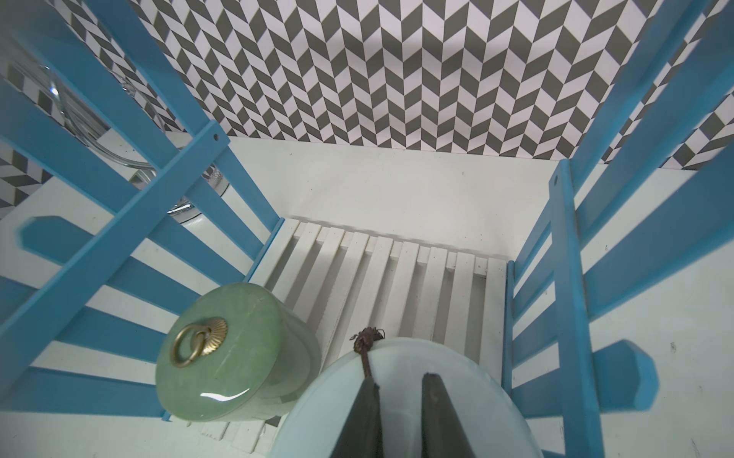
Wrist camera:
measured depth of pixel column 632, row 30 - 25.0 centimetres
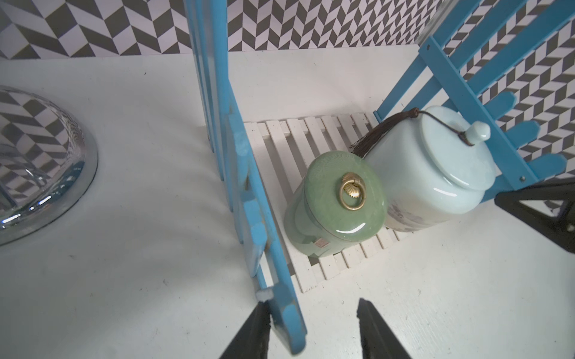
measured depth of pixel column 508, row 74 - 52.6 centimetres
